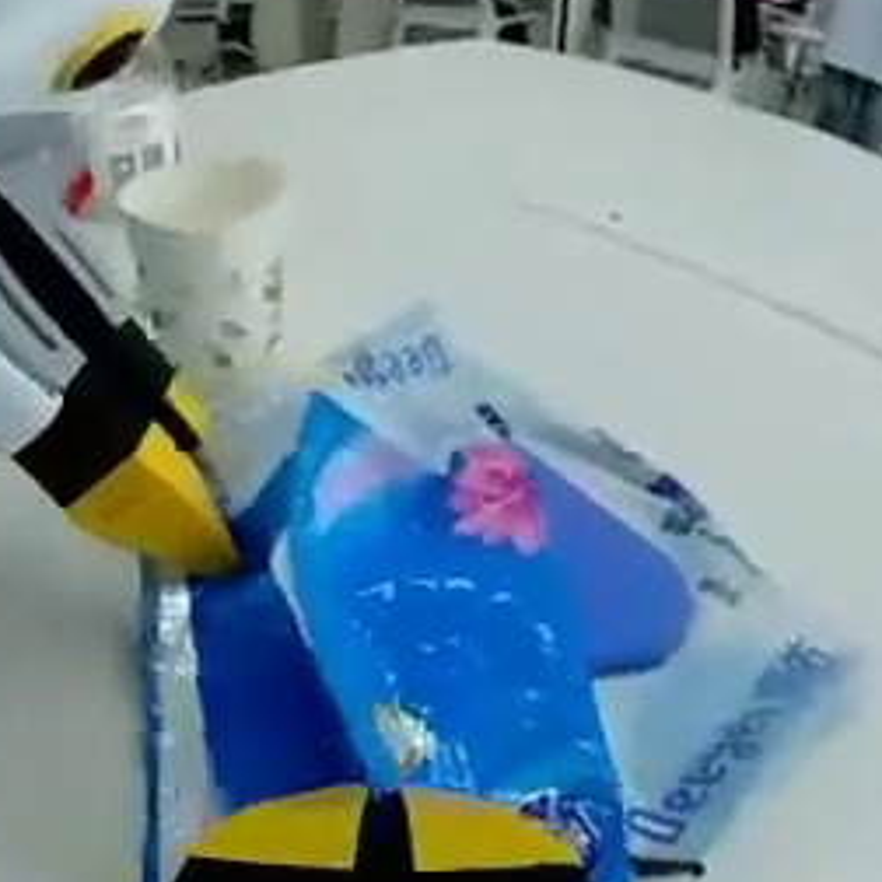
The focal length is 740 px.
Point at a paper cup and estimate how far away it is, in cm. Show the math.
Position in the image: (229, 267)
Endpoints: (141, 276), (281, 276)
Size in the image = 281 - 141 = 140 px
True size ≈ 5.3 cm
Distance from the camera = focal length · true size / size in the image = 740 · 5.3 / 140 = 28.0 cm
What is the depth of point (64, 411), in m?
0.161
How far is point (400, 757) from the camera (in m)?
0.140
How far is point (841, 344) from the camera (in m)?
0.344
